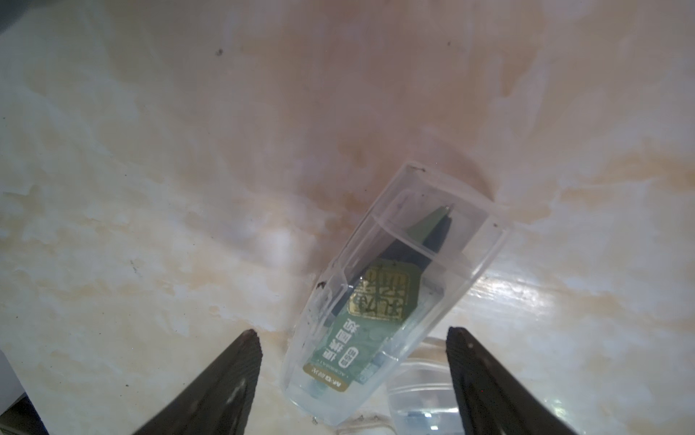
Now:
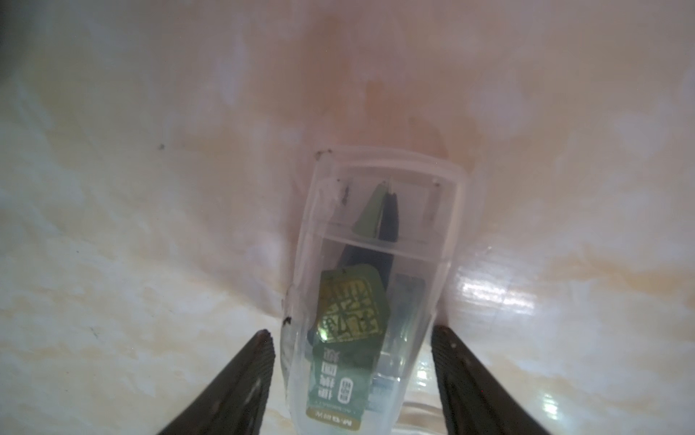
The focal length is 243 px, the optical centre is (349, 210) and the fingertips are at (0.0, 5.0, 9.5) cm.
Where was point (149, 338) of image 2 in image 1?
[188, 270]
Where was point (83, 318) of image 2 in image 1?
[124, 251]
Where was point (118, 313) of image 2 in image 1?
[159, 243]
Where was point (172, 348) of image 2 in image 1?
[210, 280]
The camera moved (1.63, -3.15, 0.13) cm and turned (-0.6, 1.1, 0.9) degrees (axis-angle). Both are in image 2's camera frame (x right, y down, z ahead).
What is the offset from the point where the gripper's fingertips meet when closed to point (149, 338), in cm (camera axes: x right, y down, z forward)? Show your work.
Same point in image 1: (188, 270)
Lens distortion: small
Corrected for the turn = (188, 270) rotated by (0.6, -1.1, -0.9) degrees = (183, 271)
Disparity in y = 271 - 338 = -67 px
Pixels from centre = 271 - 210 = 61 px
Depth = (focal length × move down - pixels from centre × move ahead) / disparity = (243 × (-3.15) - 61 × 0.13) / (-67) = (-765.45 - 7.93) / (-67) = -773.38 / (-67) = 11.5 cm
Right of the camera ≈ -9.5 cm
Down from the camera ≈ 5.7 cm
Offset = (right, down, depth) - fingertips = (-9.5, 5.7, 11.5) - (0.0, 5.0, 9.5) = (-9.5, 0.7, 2.0) cm
Between the fingers? no
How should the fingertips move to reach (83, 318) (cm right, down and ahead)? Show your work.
Same point in image 1: (124, 251)
Lens distortion: small
Corrected for the turn = (124, 251) rotated by (0.6, -1.1, -0.9) degrees = (116, 253)
Disparity in y = 253 - 318 = -65 px
Pixels from centre = 253 - 210 = 43 px
Depth = (focal length × move down - pixels from centre × move ahead) / disparity = (243 × (-3.15) - 43 × 0.13) / (-65) = (-765.45 - 5.59) / (-65) = -771.04 / (-65) = 11.9 cm
Right of the camera ≈ -13.0 cm
Down from the camera ≈ 5.0 cm
Offset = (right, down, depth) - fingertips = (-13.0, 5.0, 11.9) - (0.0, 5.0, 9.5) = (-13.0, 0.0, 2.4) cm
Between the fingers? no
